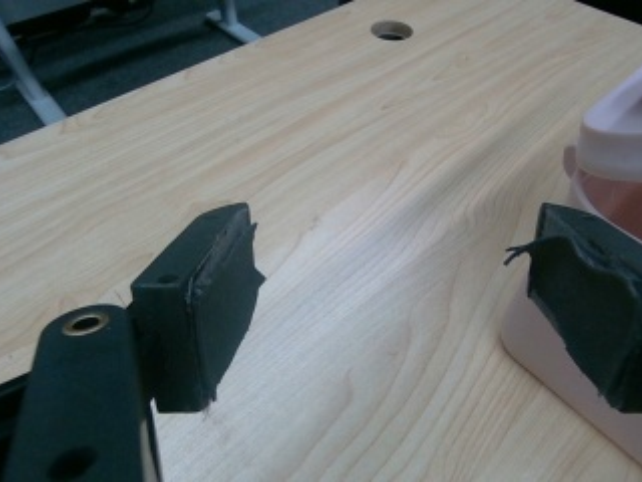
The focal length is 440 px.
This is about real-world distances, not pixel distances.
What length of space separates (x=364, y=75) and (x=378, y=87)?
2.5cm

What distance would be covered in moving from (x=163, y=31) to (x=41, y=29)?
0.45 meters

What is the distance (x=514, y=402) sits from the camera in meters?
0.23

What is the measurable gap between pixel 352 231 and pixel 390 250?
0.03 metres

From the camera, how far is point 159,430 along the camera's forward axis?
23.6 cm

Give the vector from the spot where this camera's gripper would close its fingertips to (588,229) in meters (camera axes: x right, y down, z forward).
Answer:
(0.034, -0.004, -0.026)

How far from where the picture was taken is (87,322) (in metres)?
0.07

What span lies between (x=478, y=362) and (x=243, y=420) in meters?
0.14

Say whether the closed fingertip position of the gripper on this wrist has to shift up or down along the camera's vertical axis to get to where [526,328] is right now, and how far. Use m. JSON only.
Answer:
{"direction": "down", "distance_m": 0.045}

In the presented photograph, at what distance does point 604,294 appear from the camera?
0.07 m

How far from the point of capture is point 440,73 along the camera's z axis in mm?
443

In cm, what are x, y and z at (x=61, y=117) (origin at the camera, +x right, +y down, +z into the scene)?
(-81.8, -39.1, 145.3)

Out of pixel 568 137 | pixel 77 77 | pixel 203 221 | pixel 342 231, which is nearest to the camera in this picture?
pixel 203 221

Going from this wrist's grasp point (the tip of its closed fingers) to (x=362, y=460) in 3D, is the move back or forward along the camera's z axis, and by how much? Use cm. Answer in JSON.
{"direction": "forward", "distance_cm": 11.1}

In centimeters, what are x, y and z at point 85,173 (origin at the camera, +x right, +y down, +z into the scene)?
(-18.5, -5.3, 36.2)

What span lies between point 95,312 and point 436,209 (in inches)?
11.13

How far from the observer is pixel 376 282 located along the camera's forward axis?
0.29m

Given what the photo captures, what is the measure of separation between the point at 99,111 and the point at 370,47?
280 mm

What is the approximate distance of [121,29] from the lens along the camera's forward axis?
6.095 ft

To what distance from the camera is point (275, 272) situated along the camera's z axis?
0.30 metres

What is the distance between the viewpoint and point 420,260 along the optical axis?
11.69 inches

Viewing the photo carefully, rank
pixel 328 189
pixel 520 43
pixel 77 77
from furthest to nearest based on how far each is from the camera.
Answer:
pixel 77 77 → pixel 520 43 → pixel 328 189

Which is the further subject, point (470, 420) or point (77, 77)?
point (77, 77)

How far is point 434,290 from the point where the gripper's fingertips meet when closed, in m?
0.18

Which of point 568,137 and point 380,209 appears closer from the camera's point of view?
point 380,209

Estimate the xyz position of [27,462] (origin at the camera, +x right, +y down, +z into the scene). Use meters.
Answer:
(-0.031, 0.024, 0.049)

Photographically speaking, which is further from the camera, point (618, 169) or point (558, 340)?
point (558, 340)
